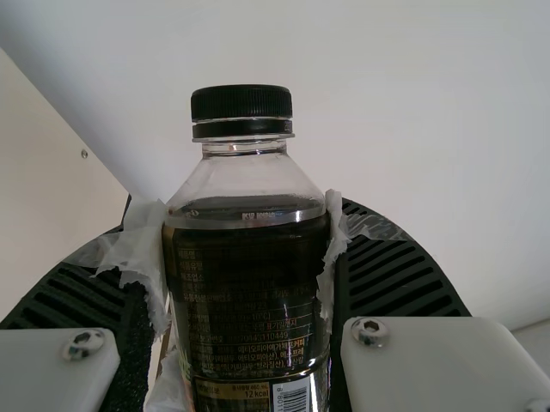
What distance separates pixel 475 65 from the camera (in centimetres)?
48.8

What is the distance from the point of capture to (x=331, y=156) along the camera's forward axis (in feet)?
2.071

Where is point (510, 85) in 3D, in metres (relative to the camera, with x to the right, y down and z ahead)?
(0.363, -0.177, 0.511)

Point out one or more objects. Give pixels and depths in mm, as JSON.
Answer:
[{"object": "black cap", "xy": [241, 105], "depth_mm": 103}]

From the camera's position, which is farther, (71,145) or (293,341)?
(71,145)

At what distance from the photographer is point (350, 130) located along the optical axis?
58.1 cm

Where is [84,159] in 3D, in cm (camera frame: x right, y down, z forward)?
(-32.8, -7.1, 57.2)

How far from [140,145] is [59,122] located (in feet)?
0.476

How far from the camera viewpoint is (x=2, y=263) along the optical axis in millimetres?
419

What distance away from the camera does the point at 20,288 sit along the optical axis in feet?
1.460

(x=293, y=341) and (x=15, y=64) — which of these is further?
(x=15, y=64)

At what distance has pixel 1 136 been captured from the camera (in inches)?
16.49

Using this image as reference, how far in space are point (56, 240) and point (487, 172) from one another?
2.561ft

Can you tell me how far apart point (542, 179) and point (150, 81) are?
2.529 ft

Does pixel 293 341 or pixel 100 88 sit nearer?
pixel 293 341

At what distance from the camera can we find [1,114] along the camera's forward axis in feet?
1.376

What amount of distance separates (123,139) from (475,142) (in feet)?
2.121

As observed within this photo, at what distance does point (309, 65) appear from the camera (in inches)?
19.28
